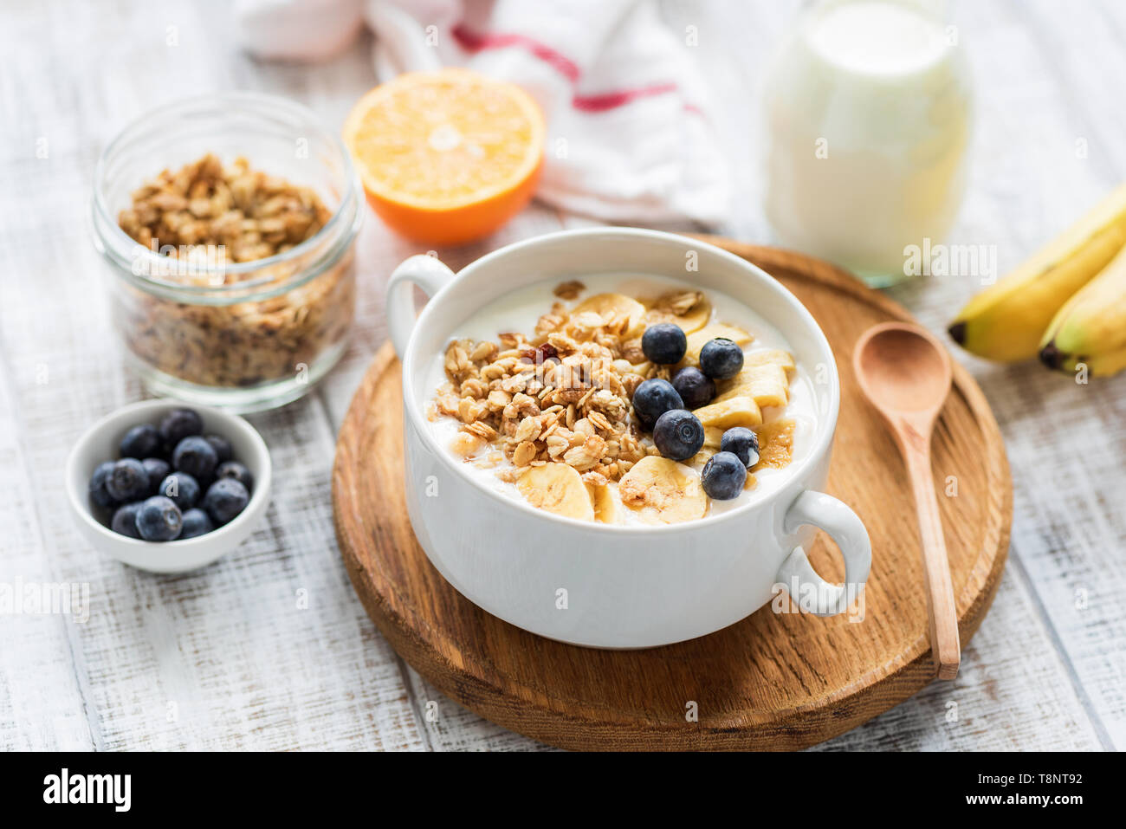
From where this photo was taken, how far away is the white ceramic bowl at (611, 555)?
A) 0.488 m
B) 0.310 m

A

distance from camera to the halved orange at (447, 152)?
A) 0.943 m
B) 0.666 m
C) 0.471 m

B

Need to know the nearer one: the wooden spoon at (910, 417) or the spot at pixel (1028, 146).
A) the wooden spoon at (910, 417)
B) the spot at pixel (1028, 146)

A

